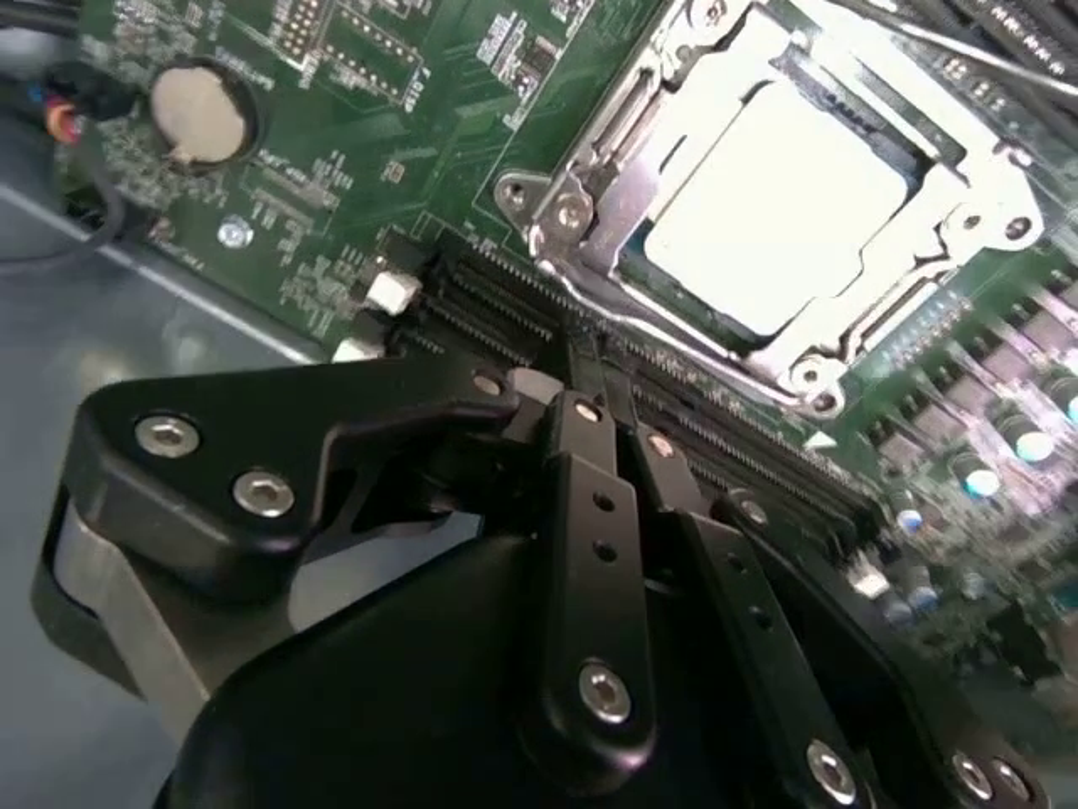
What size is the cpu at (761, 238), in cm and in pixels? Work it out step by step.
Physical size ≈ 4.3 cm
Edges: (711, 303), (848, 128)
Size in pixels = sqrt((848 - 711)^2 + (303 - 128)^2) = 222 px
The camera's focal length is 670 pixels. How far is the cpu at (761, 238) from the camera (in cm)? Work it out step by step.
Distance from the camera = focal length * physical size / size in pixels = 670 * 4.3 / 222 = 13.0 cm
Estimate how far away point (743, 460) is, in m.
0.181
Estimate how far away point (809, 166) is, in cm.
13.2
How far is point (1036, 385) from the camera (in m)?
0.162
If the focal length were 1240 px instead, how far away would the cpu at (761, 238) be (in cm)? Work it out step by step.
Distance from the camera = focal length * physical size / size in pixels = 1240 * 4.3 / 222 = 24.0 cm
